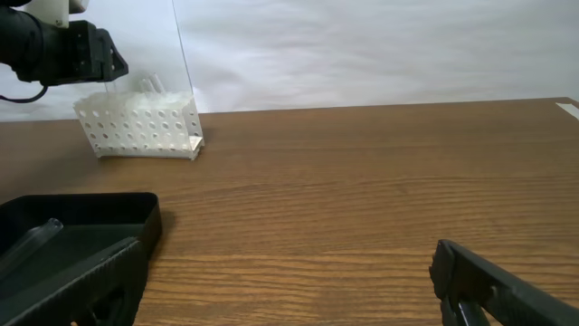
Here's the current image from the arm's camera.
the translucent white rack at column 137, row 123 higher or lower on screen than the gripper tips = Higher
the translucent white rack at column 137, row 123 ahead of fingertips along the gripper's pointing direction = 35 cm
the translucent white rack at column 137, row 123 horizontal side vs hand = Left
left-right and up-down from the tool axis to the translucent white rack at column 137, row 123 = 24 cm left / 8 cm down
